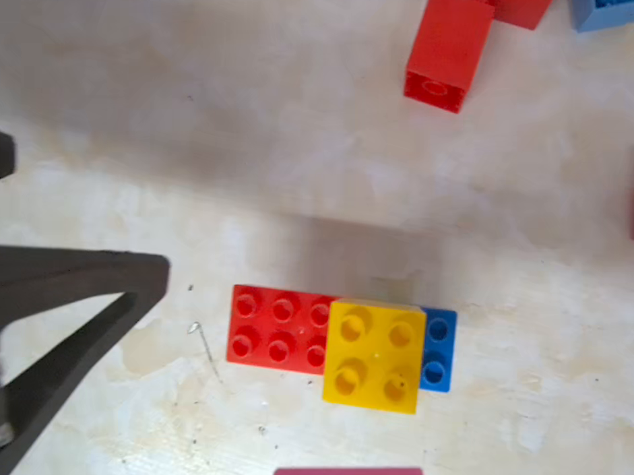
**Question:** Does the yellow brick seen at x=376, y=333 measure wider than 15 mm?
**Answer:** Yes

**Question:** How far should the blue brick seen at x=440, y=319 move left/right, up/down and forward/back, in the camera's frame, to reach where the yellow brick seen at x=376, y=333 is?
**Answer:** 28 mm left, then 3 mm down, then 22 mm back

